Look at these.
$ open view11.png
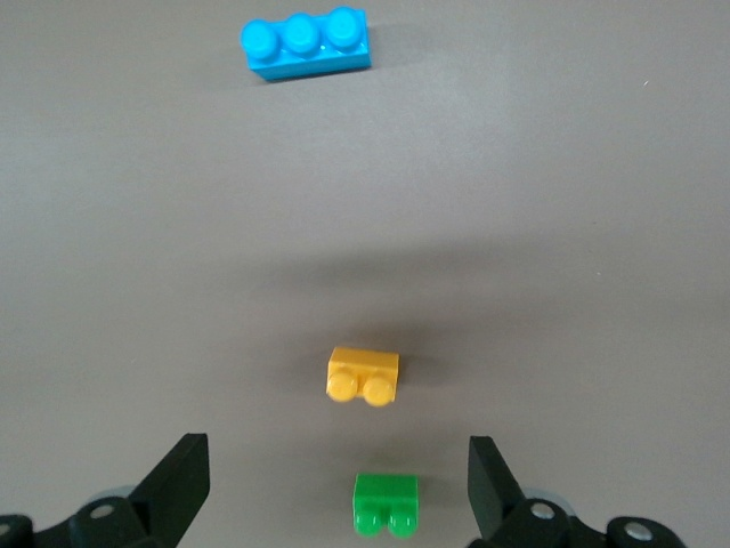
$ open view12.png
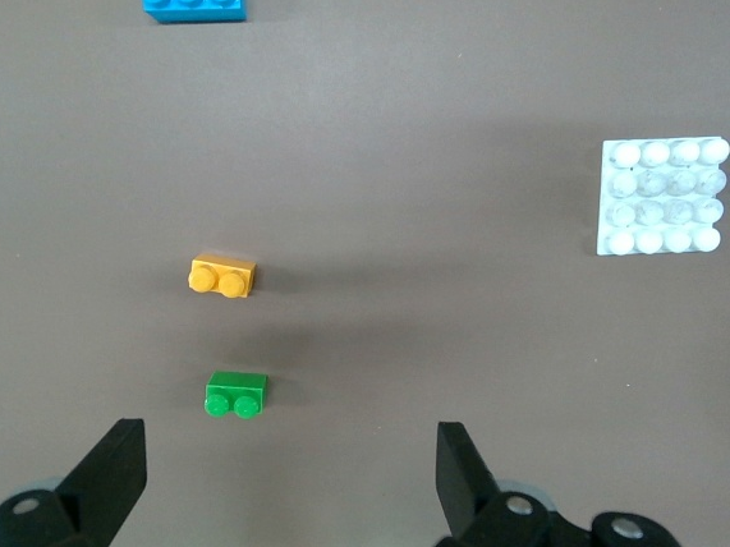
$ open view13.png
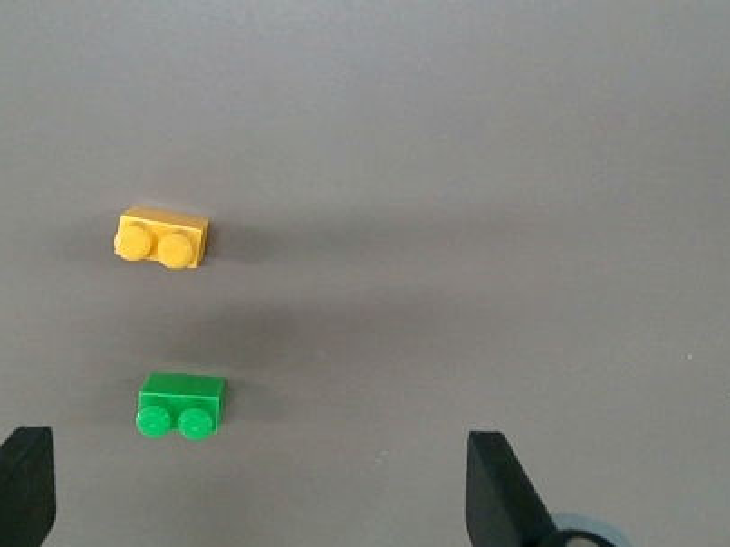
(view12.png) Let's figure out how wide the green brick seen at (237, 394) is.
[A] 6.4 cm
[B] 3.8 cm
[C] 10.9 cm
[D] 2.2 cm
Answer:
[A] 6.4 cm
